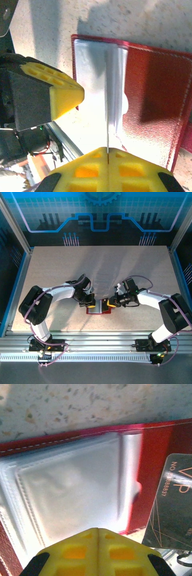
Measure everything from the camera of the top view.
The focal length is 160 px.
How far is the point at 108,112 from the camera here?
0.164 meters

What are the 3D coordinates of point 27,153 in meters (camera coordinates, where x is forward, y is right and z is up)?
(0.410, -0.176, -0.147)

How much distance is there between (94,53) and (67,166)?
116 millimetres

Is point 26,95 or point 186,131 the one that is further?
point 26,95

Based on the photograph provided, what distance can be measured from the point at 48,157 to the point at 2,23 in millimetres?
547

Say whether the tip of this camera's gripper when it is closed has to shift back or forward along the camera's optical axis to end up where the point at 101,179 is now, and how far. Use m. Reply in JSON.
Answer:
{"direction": "back", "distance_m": 0.034}

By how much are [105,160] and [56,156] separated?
419 millimetres

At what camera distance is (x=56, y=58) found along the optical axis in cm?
27.0

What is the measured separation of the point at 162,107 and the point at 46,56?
0.262 metres

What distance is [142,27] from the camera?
113mm

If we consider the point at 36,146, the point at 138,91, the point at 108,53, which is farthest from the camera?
the point at 36,146

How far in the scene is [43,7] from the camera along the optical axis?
0.255 metres

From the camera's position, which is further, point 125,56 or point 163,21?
point 125,56

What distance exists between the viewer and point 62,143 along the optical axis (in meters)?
0.397

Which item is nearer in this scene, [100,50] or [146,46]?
[146,46]

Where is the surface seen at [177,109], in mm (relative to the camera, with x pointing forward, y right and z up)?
(99, 54, -9)

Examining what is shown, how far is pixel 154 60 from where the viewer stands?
0.339 feet

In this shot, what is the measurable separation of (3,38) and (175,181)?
690 mm

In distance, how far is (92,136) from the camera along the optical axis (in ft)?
0.776

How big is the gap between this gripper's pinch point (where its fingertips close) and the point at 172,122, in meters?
0.050

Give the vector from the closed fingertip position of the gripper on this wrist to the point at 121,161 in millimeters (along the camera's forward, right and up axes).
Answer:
(-21, 4, 5)

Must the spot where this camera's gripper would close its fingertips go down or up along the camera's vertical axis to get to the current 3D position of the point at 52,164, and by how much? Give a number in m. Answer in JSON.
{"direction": "down", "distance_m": 0.213}

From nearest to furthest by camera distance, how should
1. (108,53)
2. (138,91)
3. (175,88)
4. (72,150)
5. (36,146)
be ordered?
(175,88) → (138,91) → (108,53) → (72,150) → (36,146)

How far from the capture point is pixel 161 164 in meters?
0.122

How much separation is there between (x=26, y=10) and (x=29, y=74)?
0.878ft

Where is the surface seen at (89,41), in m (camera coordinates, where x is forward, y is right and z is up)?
(0.163, -0.007, 0.056)

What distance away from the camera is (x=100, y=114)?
19.4cm
